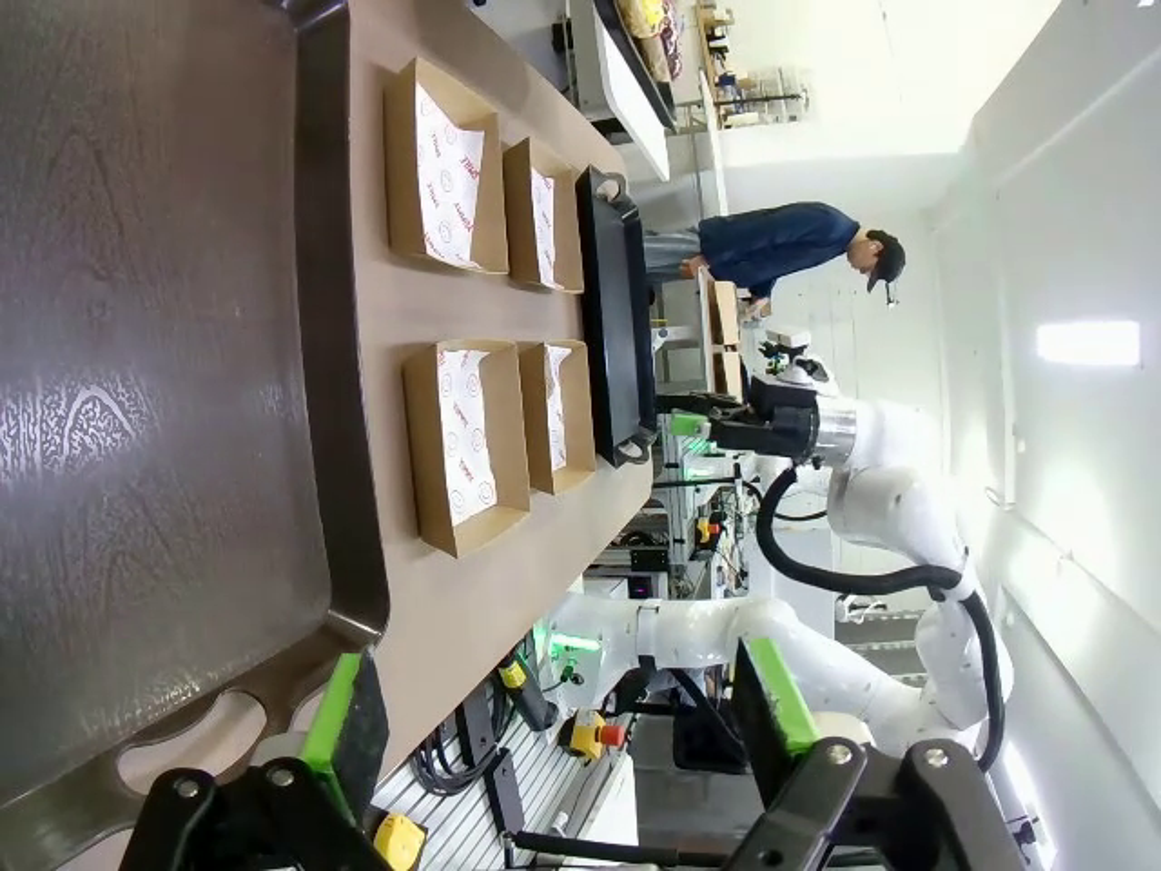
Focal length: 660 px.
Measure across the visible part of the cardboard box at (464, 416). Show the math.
Actual span ≈ 15.4 cm
Opposite edges: (458, 342), (477, 546)
Apparent span = √((477 - 458)² + (546 - 342)²) = 205 px
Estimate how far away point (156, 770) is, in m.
0.206
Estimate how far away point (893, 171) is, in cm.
362.5
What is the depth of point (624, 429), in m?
0.920
